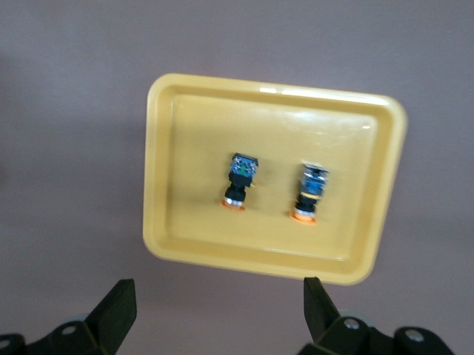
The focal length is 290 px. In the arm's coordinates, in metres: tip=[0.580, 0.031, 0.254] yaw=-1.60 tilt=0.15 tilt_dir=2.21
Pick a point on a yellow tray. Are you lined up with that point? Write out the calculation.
Yellow tray: pixel (203, 120)
Going straight down, the gripper lands at: (248, 187)
Offset right in the image ≈ -0.066 m
Offset up in the image ≈ 0.090 m
Image right, in the arm's axes = (cos(yaw), sin(yaw)) = (cos(-1.60), sin(-1.60)) = (-0.029, -1.000)
Image up, in the arm's axes = (-sin(yaw), cos(yaw)) = (1.000, -0.029)
Move = offset right × image right + offset up × image up = -0.066 × (-0.029, -1.000) + 0.090 × (1.000, -0.029) = (0.092, 0.063) m
Goal = tip + move = (0.580, 0.031) + (0.092, 0.063) = (0.672, 0.094) m
Distance to move = √(0.092² + 0.063²) = 0.112 m
Lined up (within 0.02 m)? 0.112 ≥ 0.02, so no
